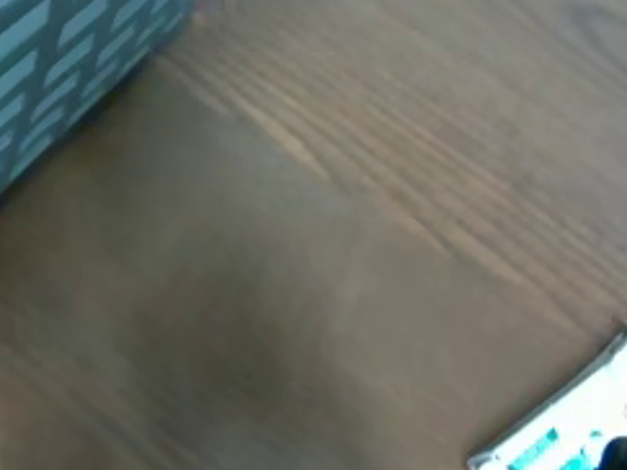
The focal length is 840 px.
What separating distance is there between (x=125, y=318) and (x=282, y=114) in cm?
14.7

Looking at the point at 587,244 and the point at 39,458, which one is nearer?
the point at 39,458

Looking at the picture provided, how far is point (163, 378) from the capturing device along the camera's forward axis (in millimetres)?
354

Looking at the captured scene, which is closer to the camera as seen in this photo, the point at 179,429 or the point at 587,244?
the point at 179,429

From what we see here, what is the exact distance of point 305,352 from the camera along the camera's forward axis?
1.264 feet

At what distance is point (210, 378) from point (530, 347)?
0.17m

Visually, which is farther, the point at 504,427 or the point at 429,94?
the point at 429,94

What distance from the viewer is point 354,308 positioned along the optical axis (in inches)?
15.94

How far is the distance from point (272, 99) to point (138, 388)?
6.97 inches

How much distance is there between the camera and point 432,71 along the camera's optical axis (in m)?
0.50

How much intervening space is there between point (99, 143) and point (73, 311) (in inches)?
3.46

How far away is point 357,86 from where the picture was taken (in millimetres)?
475

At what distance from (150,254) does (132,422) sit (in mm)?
77

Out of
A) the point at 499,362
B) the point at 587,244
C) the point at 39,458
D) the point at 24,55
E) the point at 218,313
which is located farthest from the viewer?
the point at 587,244

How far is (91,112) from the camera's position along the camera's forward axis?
0.40m

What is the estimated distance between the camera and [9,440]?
0.32 meters

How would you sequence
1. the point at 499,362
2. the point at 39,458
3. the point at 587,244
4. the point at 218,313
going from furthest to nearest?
the point at 587,244, the point at 499,362, the point at 218,313, the point at 39,458

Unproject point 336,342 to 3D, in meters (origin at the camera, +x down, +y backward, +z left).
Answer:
(0.049, -0.393, -0.009)

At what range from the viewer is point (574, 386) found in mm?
403

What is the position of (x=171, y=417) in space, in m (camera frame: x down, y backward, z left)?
(0.075, -0.348, 0.060)

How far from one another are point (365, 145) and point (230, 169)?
80 millimetres

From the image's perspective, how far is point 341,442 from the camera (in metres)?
0.37

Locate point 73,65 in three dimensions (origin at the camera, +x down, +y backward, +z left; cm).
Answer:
(-6.2, -29.7, 8.8)
